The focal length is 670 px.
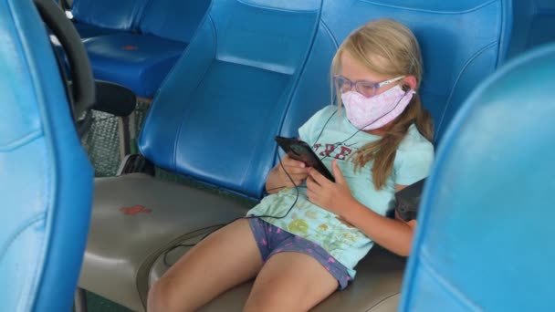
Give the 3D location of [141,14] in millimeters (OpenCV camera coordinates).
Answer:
(-716, -744, 3498)

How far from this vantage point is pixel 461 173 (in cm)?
54

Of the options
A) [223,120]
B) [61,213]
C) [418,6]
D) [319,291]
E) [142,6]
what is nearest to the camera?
[61,213]

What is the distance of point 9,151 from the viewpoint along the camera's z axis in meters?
0.79

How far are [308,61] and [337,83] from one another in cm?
24

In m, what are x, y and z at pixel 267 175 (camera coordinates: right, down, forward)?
(-0.02, 0.05, 1.73)

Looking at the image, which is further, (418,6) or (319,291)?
(418,6)

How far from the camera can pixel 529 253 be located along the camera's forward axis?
1.69ft

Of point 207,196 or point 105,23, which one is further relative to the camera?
point 105,23

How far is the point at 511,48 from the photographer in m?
2.32

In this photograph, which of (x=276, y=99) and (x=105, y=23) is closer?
(x=276, y=99)

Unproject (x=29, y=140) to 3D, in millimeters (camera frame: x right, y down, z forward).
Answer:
(-287, -18, 772)

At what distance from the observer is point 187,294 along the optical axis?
4.37 feet

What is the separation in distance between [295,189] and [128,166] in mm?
675

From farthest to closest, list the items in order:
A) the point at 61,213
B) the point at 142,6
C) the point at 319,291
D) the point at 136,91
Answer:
the point at 142,6, the point at 136,91, the point at 319,291, the point at 61,213

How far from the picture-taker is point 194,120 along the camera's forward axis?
191 centimetres

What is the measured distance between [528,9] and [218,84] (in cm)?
147

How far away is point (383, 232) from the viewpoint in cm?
134

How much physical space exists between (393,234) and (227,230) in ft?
1.21

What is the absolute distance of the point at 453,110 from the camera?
149 cm

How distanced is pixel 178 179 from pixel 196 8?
3.00 ft

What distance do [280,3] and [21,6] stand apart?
4.04 feet

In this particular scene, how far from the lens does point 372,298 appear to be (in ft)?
4.28
